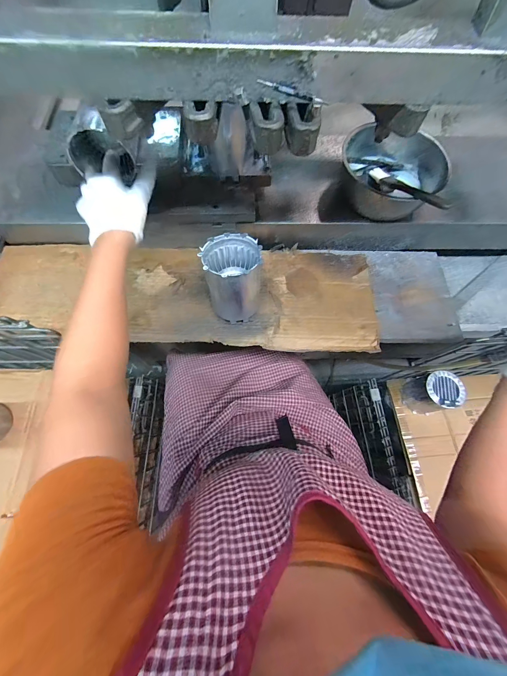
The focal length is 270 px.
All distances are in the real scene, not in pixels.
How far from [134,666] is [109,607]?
1.19 inches

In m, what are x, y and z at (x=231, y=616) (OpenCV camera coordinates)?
(-0.014, 0.181, 0.173)

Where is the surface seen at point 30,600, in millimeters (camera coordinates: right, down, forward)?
(-128, 150, 152)

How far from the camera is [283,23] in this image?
0.233 metres

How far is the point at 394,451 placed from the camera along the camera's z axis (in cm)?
70.7

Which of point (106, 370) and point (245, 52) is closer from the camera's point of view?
point (245, 52)

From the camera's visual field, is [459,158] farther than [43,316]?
Yes

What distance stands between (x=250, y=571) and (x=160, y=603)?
0.065m

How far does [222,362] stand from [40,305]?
392mm

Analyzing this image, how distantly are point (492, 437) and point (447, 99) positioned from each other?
0.436 metres

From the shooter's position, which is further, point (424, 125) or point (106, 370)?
point (424, 125)

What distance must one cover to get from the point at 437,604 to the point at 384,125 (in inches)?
17.02

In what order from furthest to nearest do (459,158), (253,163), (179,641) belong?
1. (459,158)
2. (253,163)
3. (179,641)

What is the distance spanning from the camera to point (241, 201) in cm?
50.7

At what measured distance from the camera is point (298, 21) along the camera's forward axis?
23.6cm

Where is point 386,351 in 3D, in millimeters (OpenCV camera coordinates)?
(462, 46, 927)

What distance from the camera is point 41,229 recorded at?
511 mm

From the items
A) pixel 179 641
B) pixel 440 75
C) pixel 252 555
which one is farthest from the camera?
pixel 440 75

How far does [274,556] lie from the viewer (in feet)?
0.700

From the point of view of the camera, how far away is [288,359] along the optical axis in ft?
2.231

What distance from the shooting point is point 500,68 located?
9.46 inches

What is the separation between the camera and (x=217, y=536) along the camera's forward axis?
22.5 cm

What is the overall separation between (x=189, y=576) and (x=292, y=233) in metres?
0.553
